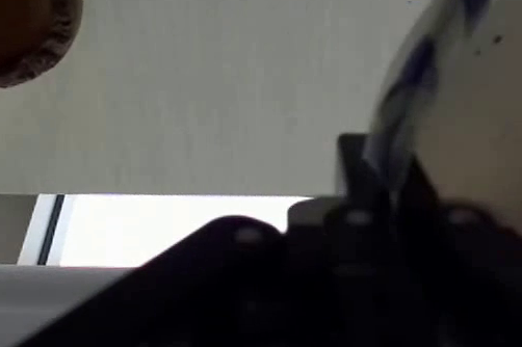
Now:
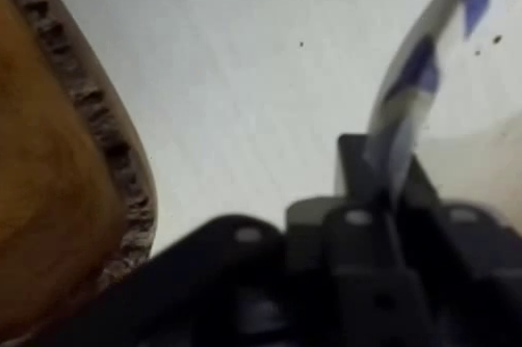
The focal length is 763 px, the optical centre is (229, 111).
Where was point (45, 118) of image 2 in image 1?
out of view
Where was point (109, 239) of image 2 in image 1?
[34, 40]
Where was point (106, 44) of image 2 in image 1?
out of view
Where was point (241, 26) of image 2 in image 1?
out of view
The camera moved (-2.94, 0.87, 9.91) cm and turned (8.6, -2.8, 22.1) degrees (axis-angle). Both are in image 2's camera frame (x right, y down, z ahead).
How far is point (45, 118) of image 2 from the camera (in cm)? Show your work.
In image 1: out of view, so can't triangulate
Depth ≈ 29.0 cm
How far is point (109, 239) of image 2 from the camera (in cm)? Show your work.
In image 1: (34, 40)
Lens distortion: small
Without the rotation = (34, 40) rotated by (-8.6, 2.8, -22.1) degrees = (81, 223)
Disparity in x = 81 − 109 = -28 px
Pixels from centre = 81 − 229 = -148 px
Depth = (focal length × move right − pixels from centre × move ahead) ÷ disparity = (763 × (-2.94) − (-148) × 9.91) ÷ (-28) = (-2243.22 − (-1466.68)) ÷ (-28) = -776.54 ÷ (-28) = 27.7 cm
